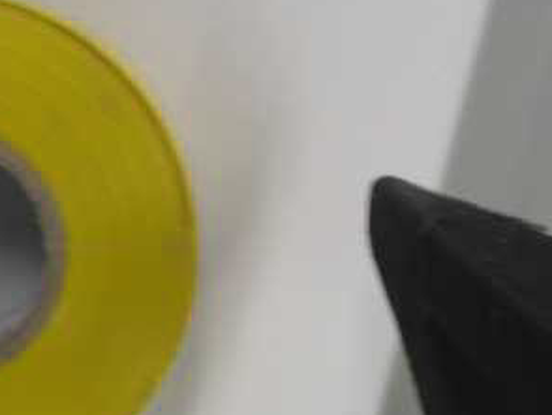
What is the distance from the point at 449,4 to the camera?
0.188 metres

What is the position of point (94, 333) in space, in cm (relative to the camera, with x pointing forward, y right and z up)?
(16.9, -2.6, -1.8)

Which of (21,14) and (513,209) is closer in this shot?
(21,14)

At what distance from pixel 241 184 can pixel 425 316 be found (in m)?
0.052

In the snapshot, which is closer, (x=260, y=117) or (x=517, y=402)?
(x=517, y=402)

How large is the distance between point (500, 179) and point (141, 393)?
0.066 metres

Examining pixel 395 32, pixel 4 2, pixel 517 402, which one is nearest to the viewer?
pixel 517 402

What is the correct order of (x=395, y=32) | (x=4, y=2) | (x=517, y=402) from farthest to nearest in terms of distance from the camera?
(x=395, y=32), (x=4, y=2), (x=517, y=402)

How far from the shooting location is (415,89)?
190mm

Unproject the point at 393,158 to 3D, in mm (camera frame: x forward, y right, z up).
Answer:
(191, 18, 8)

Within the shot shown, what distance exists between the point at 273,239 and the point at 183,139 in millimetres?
21

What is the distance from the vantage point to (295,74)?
0.188 m

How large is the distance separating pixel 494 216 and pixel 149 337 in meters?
0.054

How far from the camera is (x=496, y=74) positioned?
0.191 m

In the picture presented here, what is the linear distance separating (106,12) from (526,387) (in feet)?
0.319

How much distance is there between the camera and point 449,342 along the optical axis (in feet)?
0.474

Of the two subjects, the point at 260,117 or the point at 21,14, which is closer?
the point at 21,14

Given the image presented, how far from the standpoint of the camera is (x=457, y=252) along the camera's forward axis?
0.429 ft

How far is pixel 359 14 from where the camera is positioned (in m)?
0.187

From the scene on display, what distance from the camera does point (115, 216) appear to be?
0.546ft

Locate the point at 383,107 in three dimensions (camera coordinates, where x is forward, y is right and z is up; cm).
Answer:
(19.0, 1.7, 1.6)

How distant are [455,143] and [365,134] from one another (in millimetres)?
14

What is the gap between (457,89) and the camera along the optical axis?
0.191 metres
